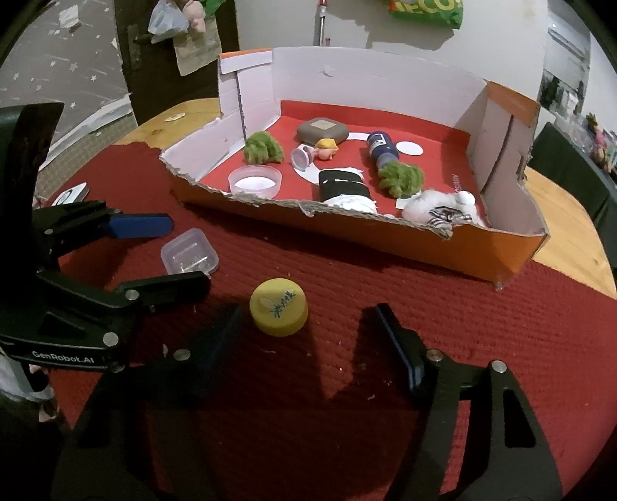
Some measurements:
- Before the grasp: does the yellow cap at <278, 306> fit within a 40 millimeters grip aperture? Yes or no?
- Yes
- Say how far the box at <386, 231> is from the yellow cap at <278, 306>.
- 63 millimeters
